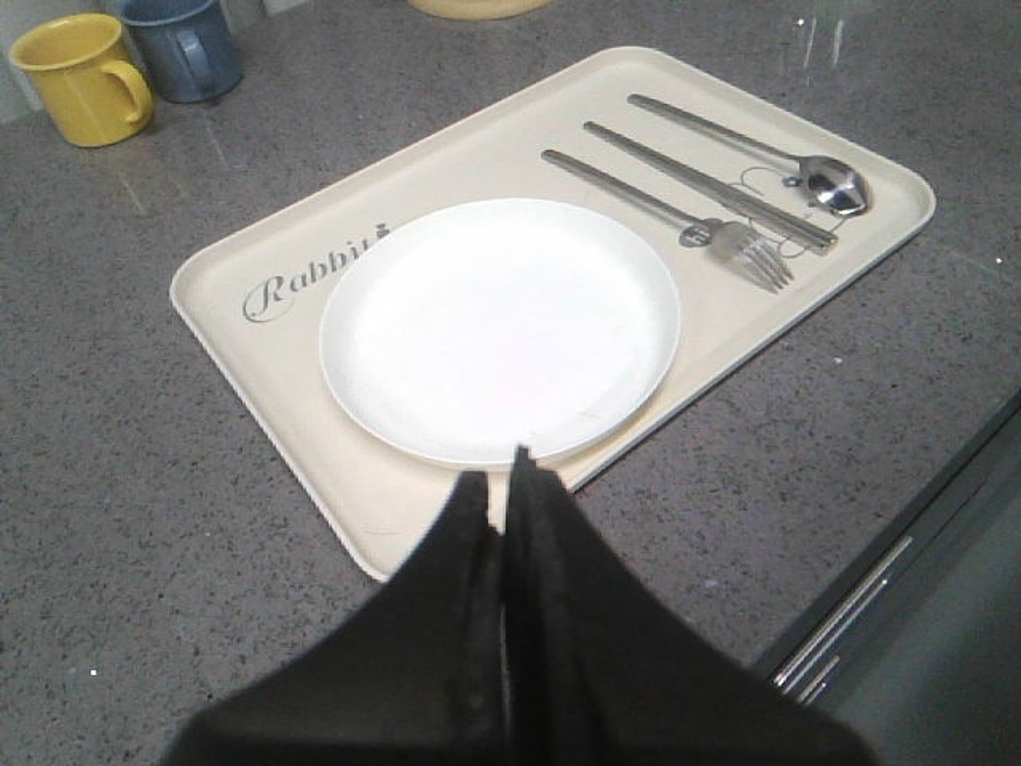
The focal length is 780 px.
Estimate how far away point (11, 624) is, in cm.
33.1
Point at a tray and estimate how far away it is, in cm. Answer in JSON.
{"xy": [249, 294], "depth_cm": 45.2}
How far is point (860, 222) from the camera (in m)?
0.445
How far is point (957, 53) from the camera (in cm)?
54.9
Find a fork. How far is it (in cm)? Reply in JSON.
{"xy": [731, 240], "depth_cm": 44.3}
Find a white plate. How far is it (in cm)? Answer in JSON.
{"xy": [501, 326], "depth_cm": 41.2}
